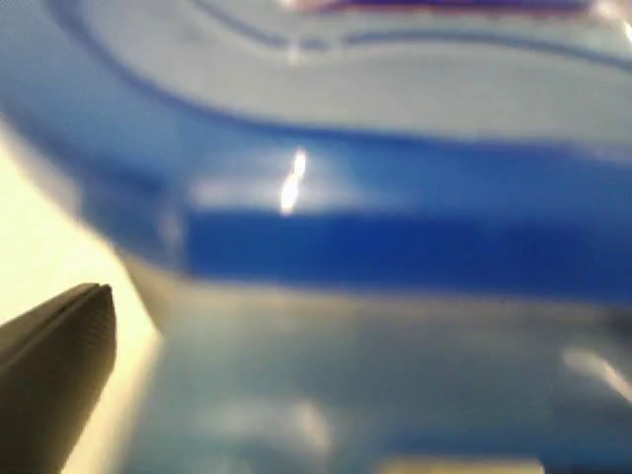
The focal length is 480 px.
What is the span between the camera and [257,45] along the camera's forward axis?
0.341 meters

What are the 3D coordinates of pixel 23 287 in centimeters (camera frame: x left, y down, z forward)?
(12.6, 3.2, 21.3)

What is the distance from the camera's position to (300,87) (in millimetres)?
313

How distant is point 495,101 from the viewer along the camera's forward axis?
30.3 cm

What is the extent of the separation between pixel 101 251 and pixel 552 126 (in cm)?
25.5

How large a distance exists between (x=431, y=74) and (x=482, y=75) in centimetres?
3.3

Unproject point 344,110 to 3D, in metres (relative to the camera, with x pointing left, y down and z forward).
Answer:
(-0.018, -0.064, 0.298)

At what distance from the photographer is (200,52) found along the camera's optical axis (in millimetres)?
330

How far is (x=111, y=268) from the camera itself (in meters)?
0.220

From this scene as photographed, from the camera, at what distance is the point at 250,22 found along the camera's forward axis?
36.2 centimetres

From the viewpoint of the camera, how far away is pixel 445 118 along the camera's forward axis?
29.3 centimetres

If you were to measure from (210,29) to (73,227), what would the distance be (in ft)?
0.609

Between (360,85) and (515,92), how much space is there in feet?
0.319

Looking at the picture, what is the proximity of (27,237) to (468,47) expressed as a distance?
29.5 cm

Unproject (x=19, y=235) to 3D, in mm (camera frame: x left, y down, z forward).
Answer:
(140, 10, 233)

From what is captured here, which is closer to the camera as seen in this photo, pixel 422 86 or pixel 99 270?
pixel 99 270

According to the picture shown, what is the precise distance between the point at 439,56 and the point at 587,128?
10.5cm

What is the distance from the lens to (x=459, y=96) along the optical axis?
307mm

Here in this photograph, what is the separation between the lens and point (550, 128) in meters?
0.286

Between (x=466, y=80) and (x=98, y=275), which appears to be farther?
(x=466, y=80)
